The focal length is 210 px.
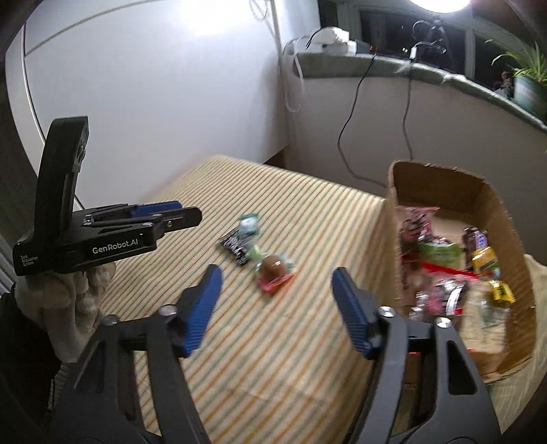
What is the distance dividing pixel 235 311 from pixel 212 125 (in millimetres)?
407

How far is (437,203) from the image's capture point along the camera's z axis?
0.791 ft

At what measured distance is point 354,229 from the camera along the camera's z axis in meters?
0.245

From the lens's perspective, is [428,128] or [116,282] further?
[428,128]

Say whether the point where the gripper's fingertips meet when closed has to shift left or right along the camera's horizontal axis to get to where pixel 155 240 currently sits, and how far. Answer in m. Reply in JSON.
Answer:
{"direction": "left", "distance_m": 0.081}

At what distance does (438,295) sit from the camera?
95 mm

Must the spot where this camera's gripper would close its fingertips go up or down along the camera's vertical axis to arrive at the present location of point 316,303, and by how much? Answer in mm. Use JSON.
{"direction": "down", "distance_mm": 47}

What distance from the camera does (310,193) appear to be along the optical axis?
30.2 cm

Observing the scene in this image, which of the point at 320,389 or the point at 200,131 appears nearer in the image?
the point at 320,389

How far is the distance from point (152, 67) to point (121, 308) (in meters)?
0.397

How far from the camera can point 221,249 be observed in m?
0.250

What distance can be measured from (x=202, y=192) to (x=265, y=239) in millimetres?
159

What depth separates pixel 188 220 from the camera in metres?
0.179

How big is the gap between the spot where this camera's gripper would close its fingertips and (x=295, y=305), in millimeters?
79

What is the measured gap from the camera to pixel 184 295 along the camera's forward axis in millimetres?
80

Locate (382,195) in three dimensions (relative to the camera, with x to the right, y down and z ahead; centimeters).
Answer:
(32.7, -6.1, 58.0)

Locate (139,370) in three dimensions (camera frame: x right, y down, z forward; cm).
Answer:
(-13.7, 15.7, 13.6)

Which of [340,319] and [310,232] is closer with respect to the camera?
[340,319]

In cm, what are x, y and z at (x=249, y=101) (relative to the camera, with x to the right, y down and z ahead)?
(-6.8, -30.2, 49.5)

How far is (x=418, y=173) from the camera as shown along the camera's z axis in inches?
9.10

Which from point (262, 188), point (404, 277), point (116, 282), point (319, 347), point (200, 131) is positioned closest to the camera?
point (319, 347)

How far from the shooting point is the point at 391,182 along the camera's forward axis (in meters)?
0.206

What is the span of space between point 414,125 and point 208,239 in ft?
1.722

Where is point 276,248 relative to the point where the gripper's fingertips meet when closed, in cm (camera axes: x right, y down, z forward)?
(0.0, 0.1, 11.2)

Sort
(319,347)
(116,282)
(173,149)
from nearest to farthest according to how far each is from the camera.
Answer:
(319,347) → (116,282) → (173,149)

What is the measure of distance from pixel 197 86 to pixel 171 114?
0.086 meters

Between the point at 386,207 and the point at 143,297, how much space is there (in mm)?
326
